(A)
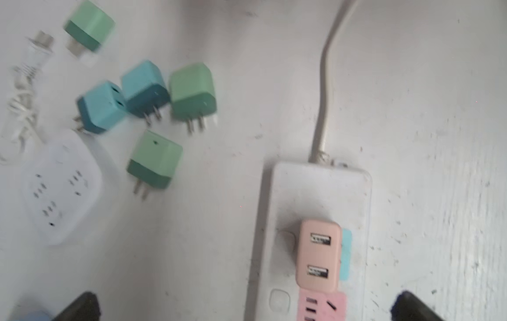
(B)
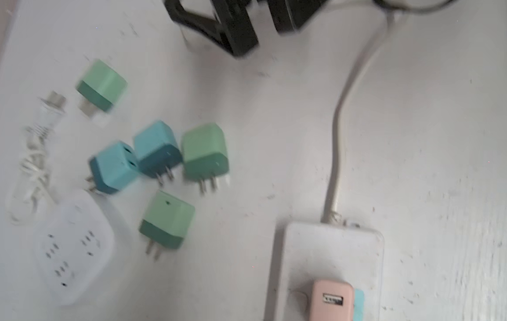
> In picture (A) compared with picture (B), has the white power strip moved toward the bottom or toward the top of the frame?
toward the top
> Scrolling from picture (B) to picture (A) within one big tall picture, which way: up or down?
down
